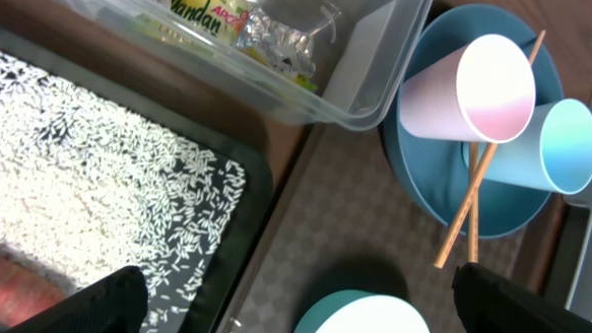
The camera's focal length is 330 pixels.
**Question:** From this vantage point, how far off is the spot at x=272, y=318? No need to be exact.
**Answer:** 26 cm

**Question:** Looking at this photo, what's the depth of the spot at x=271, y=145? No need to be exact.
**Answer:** 27 cm

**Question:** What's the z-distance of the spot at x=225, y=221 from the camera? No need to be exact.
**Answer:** 25 cm

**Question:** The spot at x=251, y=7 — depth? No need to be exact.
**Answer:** 25 cm

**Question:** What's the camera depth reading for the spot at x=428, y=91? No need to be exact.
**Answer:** 25 cm

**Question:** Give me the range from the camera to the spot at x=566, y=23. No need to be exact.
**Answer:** 40 cm

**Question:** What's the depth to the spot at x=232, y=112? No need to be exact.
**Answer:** 25 cm

